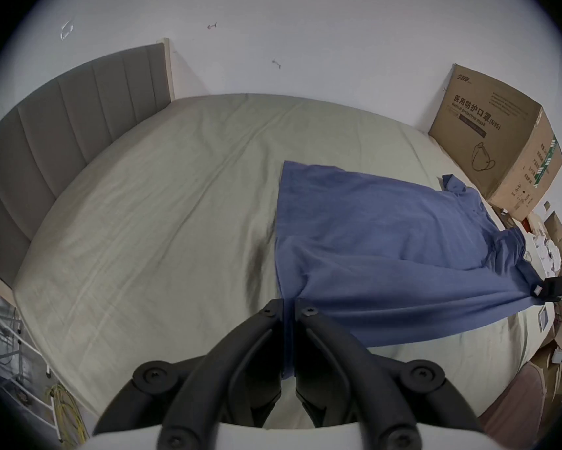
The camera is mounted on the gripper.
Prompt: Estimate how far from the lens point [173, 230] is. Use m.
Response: 0.257 m.

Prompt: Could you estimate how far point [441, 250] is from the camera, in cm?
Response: 25.2 cm.

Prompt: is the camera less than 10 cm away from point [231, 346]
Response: Yes.

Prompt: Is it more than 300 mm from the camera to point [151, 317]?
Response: No.

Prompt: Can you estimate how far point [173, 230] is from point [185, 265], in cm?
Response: 6.7 cm.

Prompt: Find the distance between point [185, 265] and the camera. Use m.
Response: 0.225 m.

